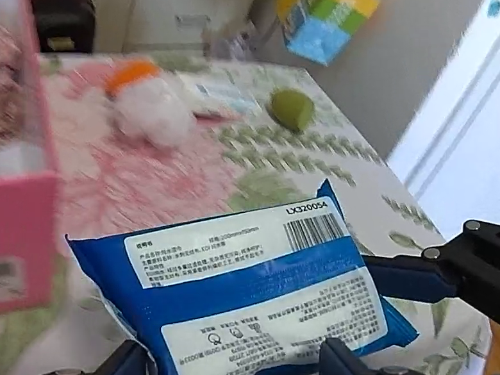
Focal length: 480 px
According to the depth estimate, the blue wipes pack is 6.9 inches from the camera.
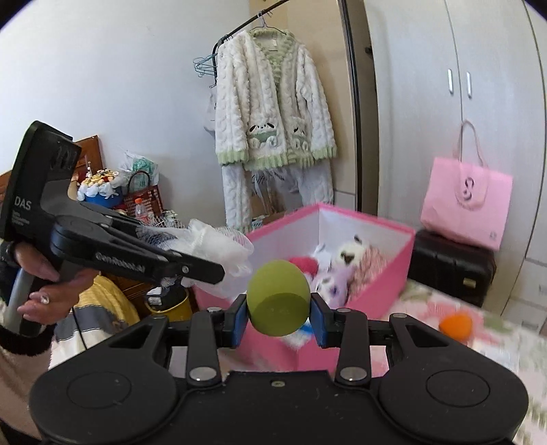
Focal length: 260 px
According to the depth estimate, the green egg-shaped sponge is 4.9 inches from the camera.
